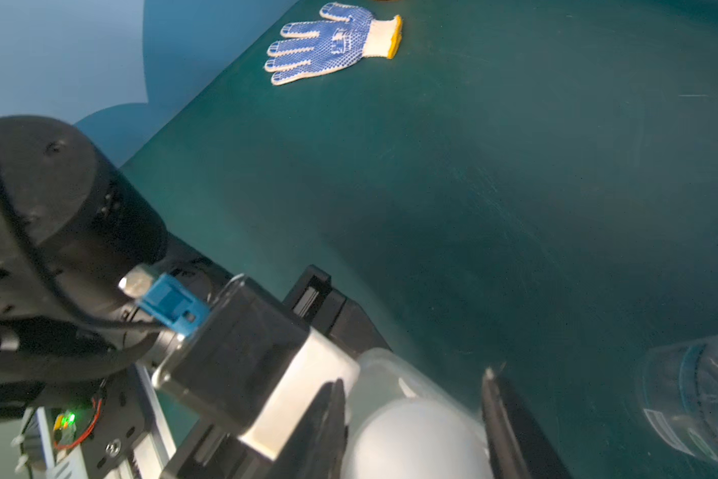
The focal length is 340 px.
Is the gap between the fingertips and the white bottle cap at 416,461 smaller than 2 inches?
A: Yes B: No
A

